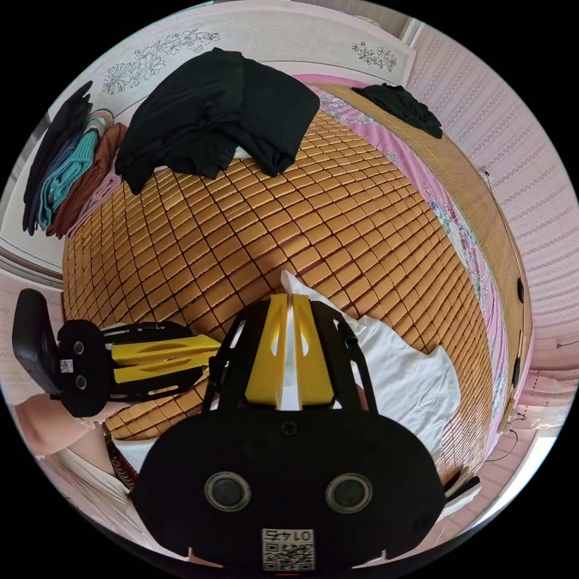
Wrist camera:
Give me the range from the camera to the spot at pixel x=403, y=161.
around 309 mm
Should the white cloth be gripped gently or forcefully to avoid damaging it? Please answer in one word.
Gently
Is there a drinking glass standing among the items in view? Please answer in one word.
No
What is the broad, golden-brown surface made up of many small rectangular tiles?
It is a tiled mat that resembles bamboo.
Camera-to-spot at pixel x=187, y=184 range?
around 227 mm
